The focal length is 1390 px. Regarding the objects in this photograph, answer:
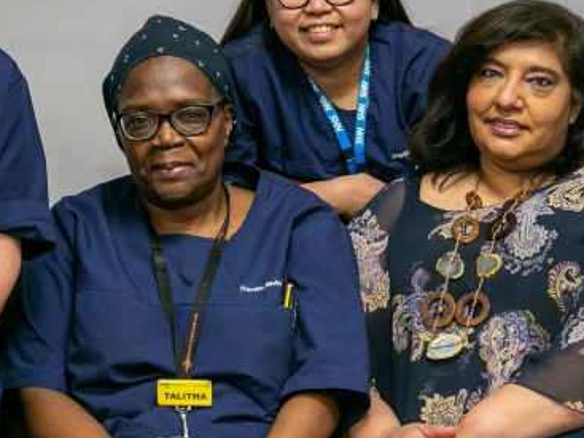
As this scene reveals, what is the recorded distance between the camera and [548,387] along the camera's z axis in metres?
2.22

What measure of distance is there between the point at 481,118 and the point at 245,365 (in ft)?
1.99

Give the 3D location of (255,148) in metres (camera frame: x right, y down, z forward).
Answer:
(-0.08, -0.15, 2.98)

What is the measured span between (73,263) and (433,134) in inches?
27.9

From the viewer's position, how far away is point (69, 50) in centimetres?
340

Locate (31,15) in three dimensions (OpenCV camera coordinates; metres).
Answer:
(-0.62, -0.49, 3.35)

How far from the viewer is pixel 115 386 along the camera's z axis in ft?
7.94

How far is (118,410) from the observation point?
2394mm

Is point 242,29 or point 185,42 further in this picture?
point 242,29

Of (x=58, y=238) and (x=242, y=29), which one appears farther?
(x=242, y=29)

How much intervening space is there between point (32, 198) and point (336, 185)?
0.68 meters

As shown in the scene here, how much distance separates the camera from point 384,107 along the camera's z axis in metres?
2.99

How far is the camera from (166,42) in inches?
96.6

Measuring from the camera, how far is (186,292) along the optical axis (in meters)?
2.45

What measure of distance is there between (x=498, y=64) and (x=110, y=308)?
81 cm

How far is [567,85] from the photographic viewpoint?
96.0 inches

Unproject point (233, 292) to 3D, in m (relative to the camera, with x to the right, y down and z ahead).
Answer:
(-0.10, 0.13, 2.44)

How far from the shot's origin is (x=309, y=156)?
297 centimetres

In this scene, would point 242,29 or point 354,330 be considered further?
point 242,29

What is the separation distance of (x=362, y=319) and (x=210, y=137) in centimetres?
41

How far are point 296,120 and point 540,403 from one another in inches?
38.9
